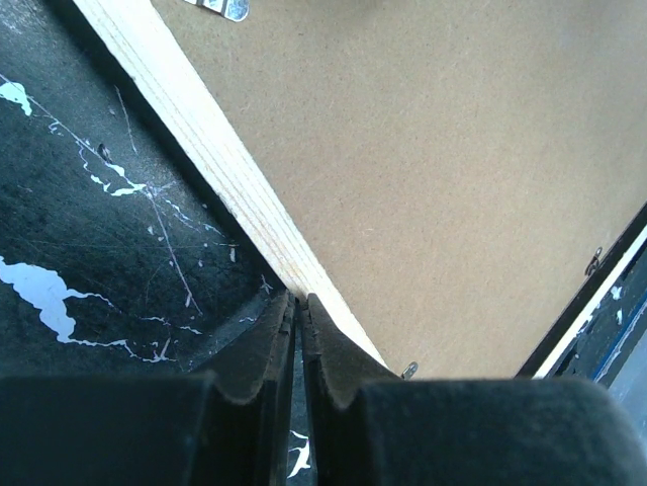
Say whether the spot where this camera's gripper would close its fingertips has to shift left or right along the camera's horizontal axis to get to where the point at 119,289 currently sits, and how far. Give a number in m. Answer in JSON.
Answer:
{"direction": "left", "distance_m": 0.052}

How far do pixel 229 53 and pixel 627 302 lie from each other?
460 mm

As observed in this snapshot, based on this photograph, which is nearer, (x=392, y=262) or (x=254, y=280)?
(x=254, y=280)

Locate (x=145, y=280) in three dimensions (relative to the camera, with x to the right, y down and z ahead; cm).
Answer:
(-5.6, 1.2, 13.3)

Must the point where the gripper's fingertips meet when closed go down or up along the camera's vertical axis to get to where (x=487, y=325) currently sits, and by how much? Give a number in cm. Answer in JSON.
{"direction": "down", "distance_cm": 2.8}

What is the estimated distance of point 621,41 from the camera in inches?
9.83

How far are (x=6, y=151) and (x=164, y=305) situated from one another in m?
0.06

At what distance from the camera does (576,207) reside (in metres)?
0.28

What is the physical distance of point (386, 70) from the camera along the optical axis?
0.507 ft

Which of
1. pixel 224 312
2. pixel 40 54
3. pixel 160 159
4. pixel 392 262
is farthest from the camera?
pixel 392 262

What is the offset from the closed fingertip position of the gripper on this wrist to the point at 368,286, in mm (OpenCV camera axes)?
(28, -1, 32)

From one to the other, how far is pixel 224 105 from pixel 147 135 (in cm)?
2.3

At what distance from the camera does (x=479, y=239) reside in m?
0.22

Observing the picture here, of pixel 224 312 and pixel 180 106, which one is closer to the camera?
pixel 180 106

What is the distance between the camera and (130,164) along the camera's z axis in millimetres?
121

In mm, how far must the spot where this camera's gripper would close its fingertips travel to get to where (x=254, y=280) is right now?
19

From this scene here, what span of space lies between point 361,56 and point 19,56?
9.8 centimetres

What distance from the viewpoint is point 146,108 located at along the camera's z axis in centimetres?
11.7

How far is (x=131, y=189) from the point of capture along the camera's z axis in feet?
0.40

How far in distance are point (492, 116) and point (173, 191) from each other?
145 mm

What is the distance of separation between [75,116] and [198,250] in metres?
0.05

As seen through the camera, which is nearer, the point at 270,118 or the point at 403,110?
the point at 270,118

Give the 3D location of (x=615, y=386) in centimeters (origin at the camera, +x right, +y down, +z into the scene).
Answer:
(32.0, 15.7, 48.9)

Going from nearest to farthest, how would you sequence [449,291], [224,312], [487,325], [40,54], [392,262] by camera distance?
[40,54] < [224,312] < [392,262] < [449,291] < [487,325]

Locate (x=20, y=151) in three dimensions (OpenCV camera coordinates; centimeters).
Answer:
(-7.5, -2.3, 10.4)

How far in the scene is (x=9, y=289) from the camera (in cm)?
11.1

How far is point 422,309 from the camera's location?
20.8 cm
